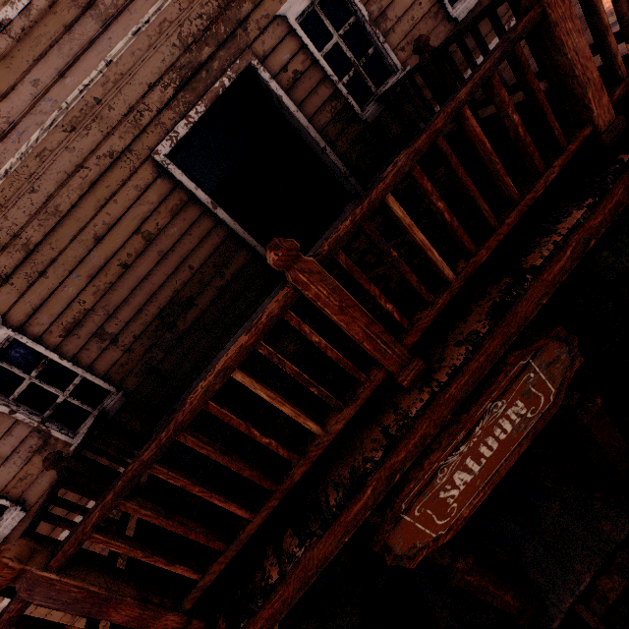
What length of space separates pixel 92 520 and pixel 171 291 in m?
3.18

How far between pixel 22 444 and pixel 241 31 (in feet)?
19.4

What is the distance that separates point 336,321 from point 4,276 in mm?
4259

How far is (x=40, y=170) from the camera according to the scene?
11.6 ft

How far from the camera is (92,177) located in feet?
12.1

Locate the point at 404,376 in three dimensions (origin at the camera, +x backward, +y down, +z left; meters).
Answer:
(-1.79, 0.36, -0.51)

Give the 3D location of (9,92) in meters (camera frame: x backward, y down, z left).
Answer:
(-3.33, -2.34, 3.23)

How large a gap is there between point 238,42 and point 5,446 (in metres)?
5.88

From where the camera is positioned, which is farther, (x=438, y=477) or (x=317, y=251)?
(x=438, y=477)

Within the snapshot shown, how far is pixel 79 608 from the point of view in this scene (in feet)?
4.99

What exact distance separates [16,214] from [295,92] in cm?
366

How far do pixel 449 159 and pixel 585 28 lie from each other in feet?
22.0

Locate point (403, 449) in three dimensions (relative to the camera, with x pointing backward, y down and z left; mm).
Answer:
(-1772, 762, -501)

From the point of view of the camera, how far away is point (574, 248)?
1833mm

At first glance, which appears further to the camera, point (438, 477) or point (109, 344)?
point (109, 344)

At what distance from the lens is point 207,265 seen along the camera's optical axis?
4316 mm

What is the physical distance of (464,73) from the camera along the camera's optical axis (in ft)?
15.9

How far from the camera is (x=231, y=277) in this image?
4438 mm

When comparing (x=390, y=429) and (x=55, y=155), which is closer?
(x=390, y=429)

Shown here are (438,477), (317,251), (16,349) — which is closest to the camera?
(317,251)

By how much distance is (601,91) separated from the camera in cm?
180

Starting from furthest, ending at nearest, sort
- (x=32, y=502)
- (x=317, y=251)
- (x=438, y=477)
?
(x=32, y=502) → (x=438, y=477) → (x=317, y=251)

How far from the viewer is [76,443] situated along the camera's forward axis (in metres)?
4.21
